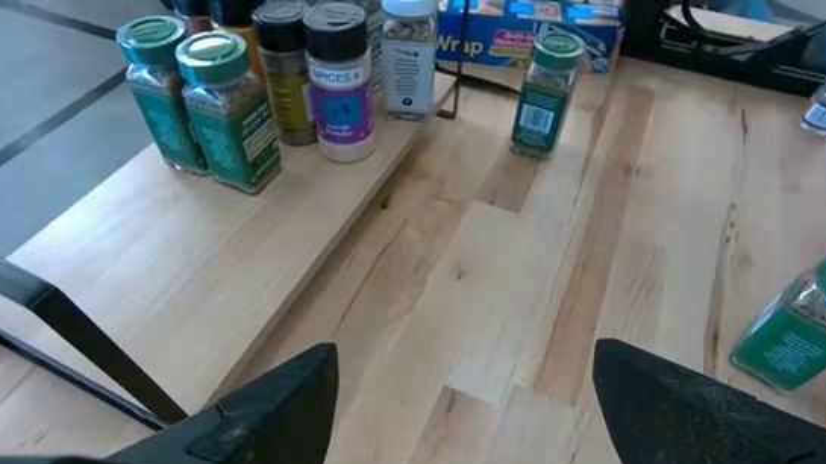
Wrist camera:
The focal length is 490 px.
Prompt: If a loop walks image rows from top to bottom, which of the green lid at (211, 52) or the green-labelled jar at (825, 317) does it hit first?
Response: The green lid.

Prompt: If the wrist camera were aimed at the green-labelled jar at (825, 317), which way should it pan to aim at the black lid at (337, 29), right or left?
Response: Left.

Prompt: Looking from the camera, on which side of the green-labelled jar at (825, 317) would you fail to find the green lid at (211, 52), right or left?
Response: Right.

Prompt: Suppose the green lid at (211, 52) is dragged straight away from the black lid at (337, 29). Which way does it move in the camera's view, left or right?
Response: Left.

